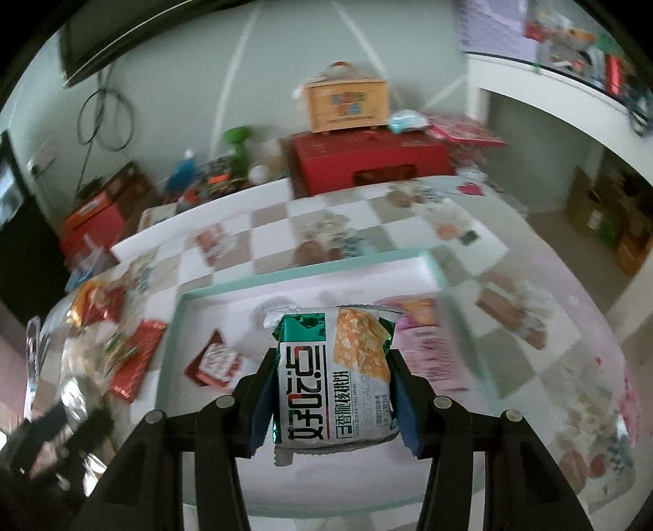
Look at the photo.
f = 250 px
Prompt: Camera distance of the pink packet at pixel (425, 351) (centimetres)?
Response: ~17.9 cm.

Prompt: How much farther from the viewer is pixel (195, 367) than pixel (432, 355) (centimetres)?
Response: ~2.8 cm.

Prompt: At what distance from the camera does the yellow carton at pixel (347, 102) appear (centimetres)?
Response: ~48.3 cm.

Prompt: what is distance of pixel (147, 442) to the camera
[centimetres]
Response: ~5.0 cm.

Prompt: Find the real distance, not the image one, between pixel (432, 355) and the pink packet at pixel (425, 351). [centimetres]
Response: ~0.6 cm.

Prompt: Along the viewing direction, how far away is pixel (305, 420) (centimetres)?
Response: ~8.5 cm.

